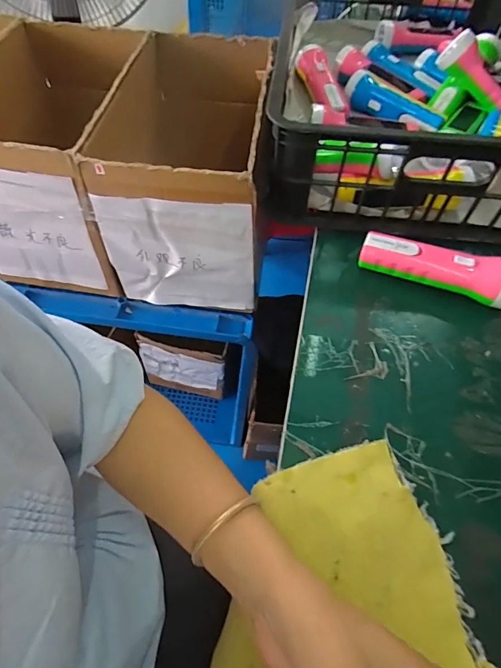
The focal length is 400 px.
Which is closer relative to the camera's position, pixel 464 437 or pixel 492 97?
pixel 464 437

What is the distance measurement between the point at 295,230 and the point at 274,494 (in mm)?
1126

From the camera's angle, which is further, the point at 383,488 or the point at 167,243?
the point at 167,243

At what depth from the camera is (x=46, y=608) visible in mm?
248

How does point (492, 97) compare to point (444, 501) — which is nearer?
point (444, 501)

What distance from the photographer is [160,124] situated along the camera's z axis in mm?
764

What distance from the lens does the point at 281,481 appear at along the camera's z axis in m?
0.347

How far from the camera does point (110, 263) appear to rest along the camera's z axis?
597 millimetres

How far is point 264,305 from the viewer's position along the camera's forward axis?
3.247ft

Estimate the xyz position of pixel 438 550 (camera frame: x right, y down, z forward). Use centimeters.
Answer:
(14.6, 16.8, 32.2)

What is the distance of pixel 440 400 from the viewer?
0.393m

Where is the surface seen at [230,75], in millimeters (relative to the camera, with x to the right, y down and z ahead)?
(-35, -447, 678)

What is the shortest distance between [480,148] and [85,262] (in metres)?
0.521

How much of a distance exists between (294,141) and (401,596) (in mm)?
422

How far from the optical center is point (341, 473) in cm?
35.0

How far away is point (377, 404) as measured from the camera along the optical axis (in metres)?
0.389

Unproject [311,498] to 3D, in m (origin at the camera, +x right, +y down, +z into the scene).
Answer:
(0.051, 0.136, 0.341)

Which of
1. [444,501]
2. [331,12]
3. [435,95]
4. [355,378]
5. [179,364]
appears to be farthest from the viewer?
[179,364]

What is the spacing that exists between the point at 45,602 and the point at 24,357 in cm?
15.0

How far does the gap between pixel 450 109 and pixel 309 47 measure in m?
0.250

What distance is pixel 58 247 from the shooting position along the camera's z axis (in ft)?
1.878

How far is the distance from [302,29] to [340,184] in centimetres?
44.7

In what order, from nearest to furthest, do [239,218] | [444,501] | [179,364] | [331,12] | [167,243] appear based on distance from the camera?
[444,501]
[239,218]
[167,243]
[331,12]
[179,364]
